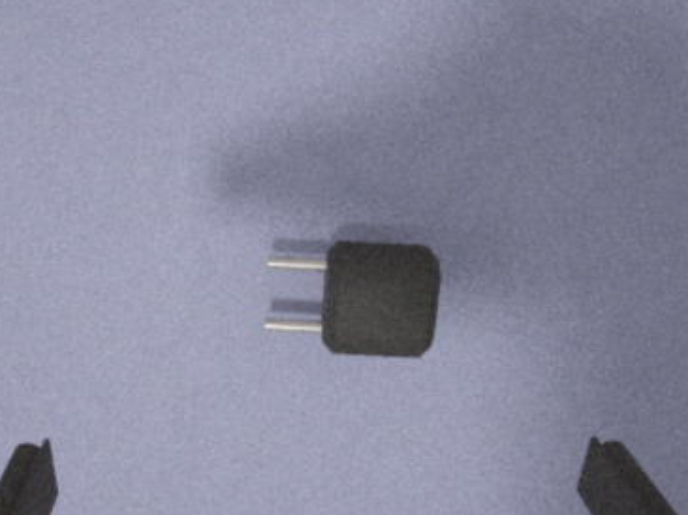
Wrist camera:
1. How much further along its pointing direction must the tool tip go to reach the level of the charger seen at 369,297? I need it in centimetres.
8.9 centimetres
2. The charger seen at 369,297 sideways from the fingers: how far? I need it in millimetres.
right: 22 millimetres
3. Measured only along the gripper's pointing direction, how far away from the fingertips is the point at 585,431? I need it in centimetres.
9.8 centimetres
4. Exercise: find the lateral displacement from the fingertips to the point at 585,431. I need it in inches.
right: 3.9 inches
